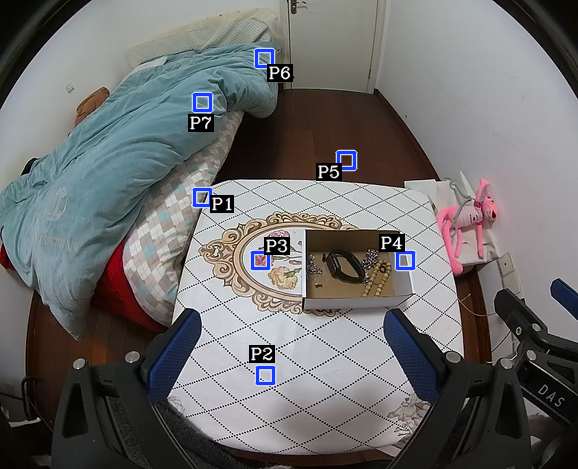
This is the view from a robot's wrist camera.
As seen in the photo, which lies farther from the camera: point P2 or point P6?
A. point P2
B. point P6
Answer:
B.
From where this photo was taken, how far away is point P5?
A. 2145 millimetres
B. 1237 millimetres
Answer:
B.
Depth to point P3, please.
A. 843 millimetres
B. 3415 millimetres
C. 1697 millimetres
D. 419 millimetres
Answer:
D.
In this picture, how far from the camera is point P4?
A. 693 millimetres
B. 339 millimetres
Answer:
B.
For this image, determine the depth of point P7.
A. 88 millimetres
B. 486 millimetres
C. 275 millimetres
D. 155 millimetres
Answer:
B.
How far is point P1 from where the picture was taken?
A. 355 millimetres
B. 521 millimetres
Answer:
B.
